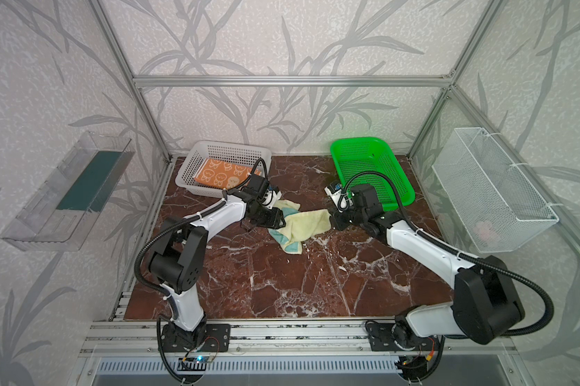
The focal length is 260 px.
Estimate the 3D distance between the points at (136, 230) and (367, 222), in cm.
88.8
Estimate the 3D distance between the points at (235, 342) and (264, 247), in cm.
30.6
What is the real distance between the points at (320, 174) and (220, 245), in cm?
53.1
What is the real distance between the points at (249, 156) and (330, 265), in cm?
57.3
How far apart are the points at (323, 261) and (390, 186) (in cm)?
37.6
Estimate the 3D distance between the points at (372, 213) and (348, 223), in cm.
10.3
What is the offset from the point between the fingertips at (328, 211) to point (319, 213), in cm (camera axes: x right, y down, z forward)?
-3.1, 1.1, 1.8
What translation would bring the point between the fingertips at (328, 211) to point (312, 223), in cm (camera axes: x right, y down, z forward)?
-5.2, 5.0, 2.9
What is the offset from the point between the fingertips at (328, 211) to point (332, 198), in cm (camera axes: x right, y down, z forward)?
-0.7, -5.0, -9.4
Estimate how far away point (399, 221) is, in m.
0.620
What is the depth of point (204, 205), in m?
1.061
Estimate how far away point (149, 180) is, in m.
1.133
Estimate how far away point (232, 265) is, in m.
0.899
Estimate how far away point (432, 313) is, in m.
0.563
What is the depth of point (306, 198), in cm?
108.6
